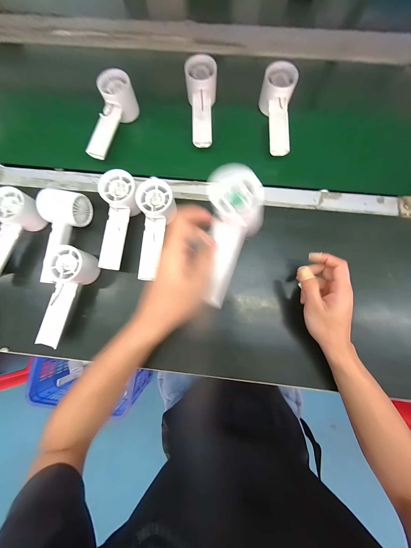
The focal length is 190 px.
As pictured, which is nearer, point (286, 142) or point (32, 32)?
point (286, 142)

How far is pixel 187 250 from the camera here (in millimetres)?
211

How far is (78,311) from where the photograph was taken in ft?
1.130

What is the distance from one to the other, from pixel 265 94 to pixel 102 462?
1.094 meters

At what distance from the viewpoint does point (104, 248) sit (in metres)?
0.318

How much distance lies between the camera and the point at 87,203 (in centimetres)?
34.1

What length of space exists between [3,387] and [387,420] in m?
1.290

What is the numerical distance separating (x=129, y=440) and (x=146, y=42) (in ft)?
3.846

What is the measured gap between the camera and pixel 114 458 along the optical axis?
65.1 cm

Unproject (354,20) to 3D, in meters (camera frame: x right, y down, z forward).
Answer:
(0.518, -0.881, 0.666)

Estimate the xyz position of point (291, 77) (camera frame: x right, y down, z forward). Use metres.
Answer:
(0.155, -0.355, 0.345)

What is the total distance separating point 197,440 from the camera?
1.387 ft

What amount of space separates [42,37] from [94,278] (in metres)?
0.581

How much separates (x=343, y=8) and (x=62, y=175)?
1011mm

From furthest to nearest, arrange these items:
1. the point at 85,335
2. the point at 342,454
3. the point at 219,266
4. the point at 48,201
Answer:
the point at 342,454, the point at 85,335, the point at 48,201, the point at 219,266

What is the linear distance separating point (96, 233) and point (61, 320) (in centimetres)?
16.7

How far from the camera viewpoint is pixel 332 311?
0.831 ft

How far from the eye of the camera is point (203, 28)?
1.417 feet

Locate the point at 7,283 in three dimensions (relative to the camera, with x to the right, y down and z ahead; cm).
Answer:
(-35.6, 1.8, 34.4)

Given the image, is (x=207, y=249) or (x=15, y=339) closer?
(x=207, y=249)

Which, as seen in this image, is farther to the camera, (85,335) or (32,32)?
(32,32)

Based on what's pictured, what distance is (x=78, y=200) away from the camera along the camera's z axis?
1.042 ft

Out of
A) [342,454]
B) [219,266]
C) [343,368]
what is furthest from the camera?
[342,454]
